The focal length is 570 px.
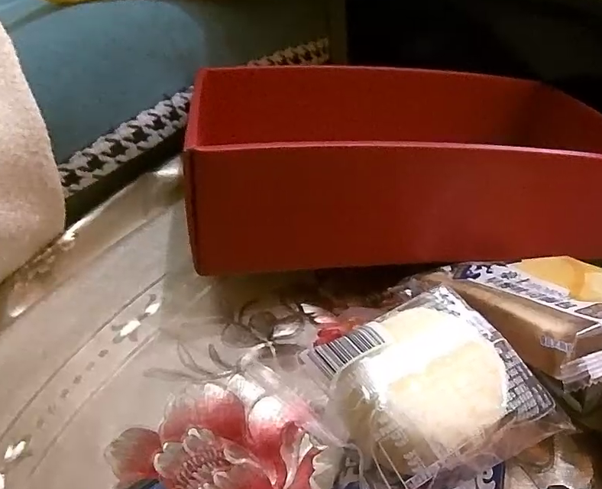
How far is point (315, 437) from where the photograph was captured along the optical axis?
9.35 inches

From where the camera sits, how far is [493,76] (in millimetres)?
433

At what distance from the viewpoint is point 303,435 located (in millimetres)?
238

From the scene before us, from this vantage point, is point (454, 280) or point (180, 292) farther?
point (180, 292)

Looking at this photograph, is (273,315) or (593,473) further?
(273,315)

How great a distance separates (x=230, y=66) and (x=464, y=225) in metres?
0.249

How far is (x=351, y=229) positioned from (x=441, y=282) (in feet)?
0.170

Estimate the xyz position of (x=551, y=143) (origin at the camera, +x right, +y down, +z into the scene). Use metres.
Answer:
(0.196, -0.088, 0.423)

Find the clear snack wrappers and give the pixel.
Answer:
[435, 393]

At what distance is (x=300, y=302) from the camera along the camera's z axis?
30.6cm

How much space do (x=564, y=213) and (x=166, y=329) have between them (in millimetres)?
226

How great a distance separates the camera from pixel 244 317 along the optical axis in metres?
0.302

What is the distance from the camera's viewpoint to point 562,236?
0.300 meters

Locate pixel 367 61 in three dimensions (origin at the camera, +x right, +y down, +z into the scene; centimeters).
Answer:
(6.3, -18.5, 55.1)

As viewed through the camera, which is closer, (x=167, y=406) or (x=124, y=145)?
(x=167, y=406)

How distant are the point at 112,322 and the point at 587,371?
244 millimetres

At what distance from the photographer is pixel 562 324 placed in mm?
203

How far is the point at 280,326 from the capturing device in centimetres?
29.4
